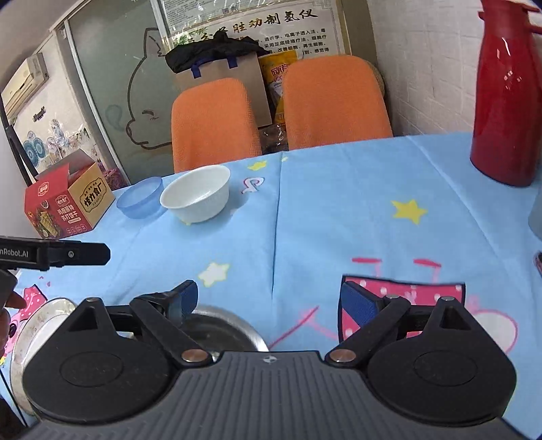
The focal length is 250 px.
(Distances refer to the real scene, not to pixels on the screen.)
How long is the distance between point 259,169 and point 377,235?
0.245 meters

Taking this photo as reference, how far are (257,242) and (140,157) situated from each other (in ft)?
5.118

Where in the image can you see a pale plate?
[34,332]

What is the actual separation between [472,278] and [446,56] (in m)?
0.602

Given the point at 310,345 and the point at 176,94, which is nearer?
the point at 310,345

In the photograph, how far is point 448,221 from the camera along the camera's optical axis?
241 mm

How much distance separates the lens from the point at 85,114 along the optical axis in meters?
1.298

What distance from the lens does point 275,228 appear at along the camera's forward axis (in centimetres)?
30.3

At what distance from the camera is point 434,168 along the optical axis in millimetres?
324

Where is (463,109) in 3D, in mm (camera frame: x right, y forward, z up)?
(475, 446, 276)

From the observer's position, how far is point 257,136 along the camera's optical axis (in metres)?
0.824

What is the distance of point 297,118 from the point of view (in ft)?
2.633

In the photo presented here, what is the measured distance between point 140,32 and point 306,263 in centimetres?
153.3

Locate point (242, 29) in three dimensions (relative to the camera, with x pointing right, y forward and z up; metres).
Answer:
(-0.148, 0.971, 0.936)

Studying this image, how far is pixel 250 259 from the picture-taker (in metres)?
0.272

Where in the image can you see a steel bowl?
[230,328]

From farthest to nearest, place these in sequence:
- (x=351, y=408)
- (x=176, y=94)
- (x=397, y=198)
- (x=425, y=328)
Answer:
(x=176, y=94)
(x=397, y=198)
(x=425, y=328)
(x=351, y=408)

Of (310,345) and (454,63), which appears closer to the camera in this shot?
(310,345)

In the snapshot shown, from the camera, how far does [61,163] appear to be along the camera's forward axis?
403 mm

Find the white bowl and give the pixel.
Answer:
(196, 195)
